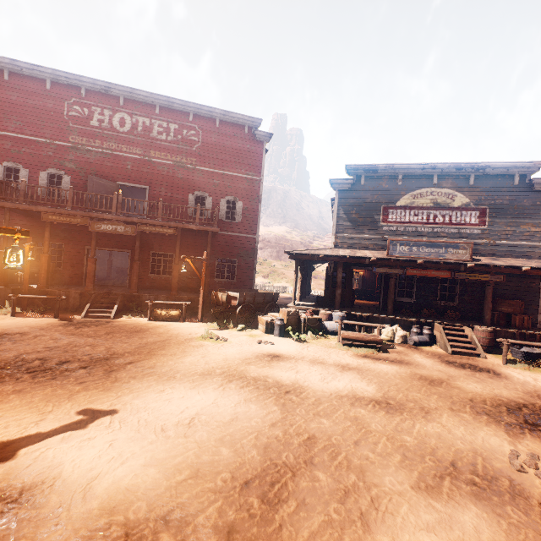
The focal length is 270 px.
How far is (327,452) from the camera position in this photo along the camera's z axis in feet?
13.5

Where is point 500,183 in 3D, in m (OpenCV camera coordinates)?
(11.50, -4.33, 13.51)

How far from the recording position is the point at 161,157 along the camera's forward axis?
16.9 m

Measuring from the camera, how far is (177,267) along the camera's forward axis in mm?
14633

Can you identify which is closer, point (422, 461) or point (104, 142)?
point (422, 461)

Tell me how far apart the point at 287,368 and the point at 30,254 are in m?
11.5

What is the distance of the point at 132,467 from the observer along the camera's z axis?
3.51 meters

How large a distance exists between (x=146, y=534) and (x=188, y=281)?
46.9 feet

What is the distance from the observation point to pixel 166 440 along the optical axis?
162 inches

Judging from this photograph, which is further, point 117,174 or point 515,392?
point 117,174

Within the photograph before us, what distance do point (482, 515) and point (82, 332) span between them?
11.2 m

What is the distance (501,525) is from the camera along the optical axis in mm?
3086

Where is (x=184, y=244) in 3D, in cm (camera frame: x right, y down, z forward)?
(-550, -165, 1734)

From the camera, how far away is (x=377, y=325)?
10883 millimetres

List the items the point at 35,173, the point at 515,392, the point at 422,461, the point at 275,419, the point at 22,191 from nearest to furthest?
the point at 422,461 < the point at 275,419 < the point at 515,392 < the point at 22,191 < the point at 35,173

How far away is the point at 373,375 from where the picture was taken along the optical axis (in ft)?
24.9

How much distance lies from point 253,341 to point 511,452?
7.50 meters

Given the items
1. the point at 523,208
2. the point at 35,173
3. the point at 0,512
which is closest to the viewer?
the point at 0,512

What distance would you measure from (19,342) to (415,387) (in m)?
11.2

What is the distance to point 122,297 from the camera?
44.5 ft

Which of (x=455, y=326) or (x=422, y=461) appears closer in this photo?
(x=422, y=461)

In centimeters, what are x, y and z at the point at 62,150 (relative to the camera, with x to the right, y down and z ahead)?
(-1184, -687, 1544)

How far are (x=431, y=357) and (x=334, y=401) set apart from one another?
6130mm
